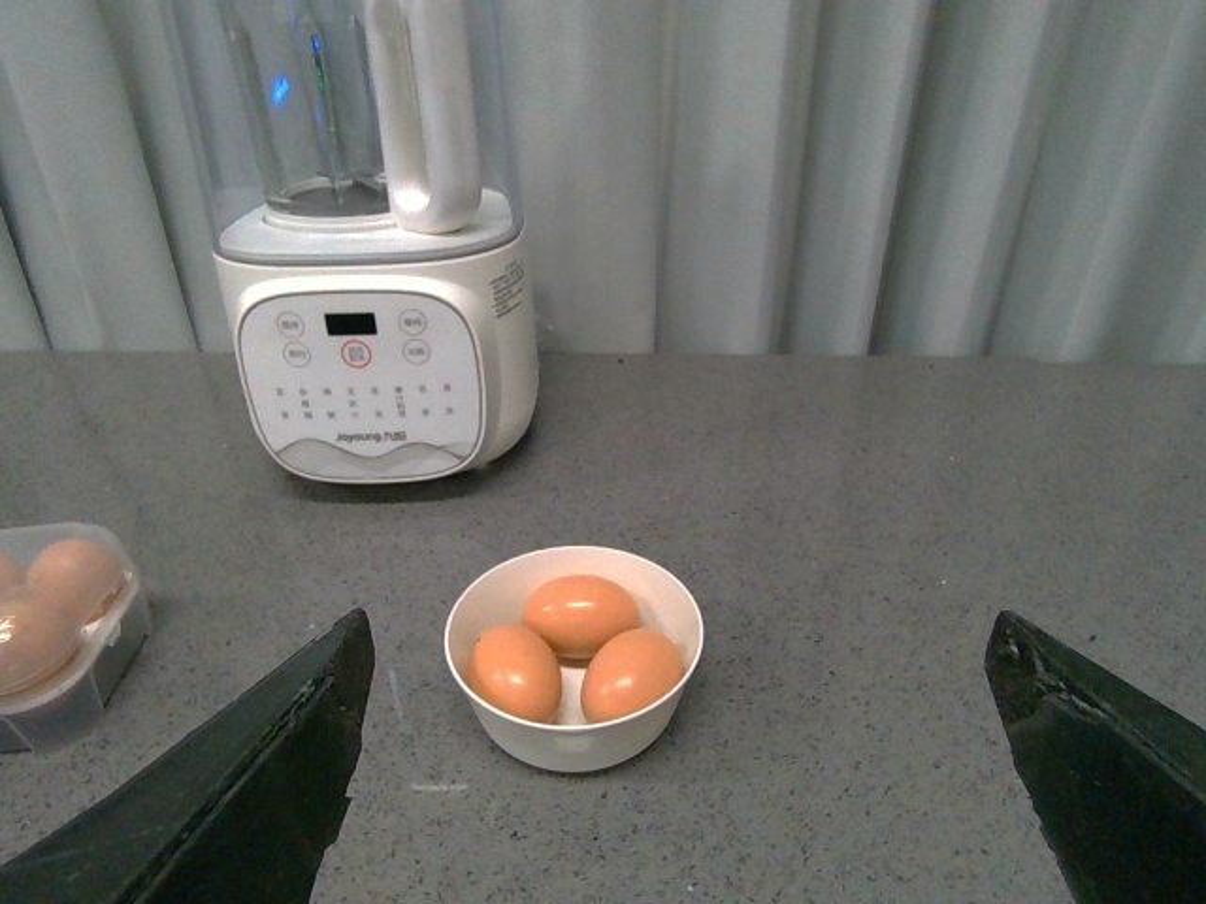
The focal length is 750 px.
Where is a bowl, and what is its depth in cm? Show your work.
Position in the image: (571, 744)
Edges: (447, 659), (698, 659)
Size in the image = 698 − 447 = 251 px
Actual size ≈ 11.5 cm
Depth = focal length × actual size / size in the image = 750 × 11.5 / 251 = 34.4 cm
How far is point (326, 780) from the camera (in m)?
0.086
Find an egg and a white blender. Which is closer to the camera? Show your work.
Egg: pixel (634, 669), depth ≈ 33.1 cm
White blender: pixel (349, 117), depth ≈ 49.2 cm
Comparison: 33.1 < 49.2
Answer: egg
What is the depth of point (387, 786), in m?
0.329
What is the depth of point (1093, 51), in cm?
63.8
